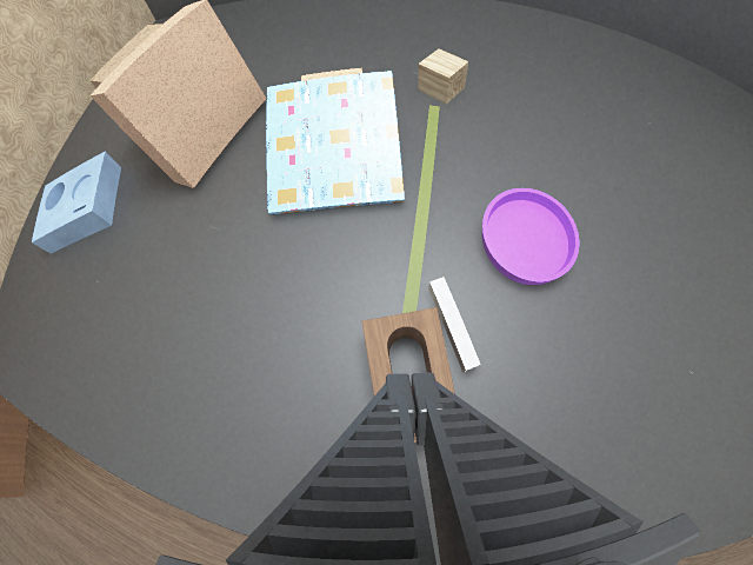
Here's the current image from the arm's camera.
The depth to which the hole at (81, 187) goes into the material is 0.2 inches.
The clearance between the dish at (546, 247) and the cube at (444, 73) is 5.8 inches.
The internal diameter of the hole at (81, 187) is 1.6 inches.
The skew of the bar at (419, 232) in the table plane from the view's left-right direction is 81°.
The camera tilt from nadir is 20°.
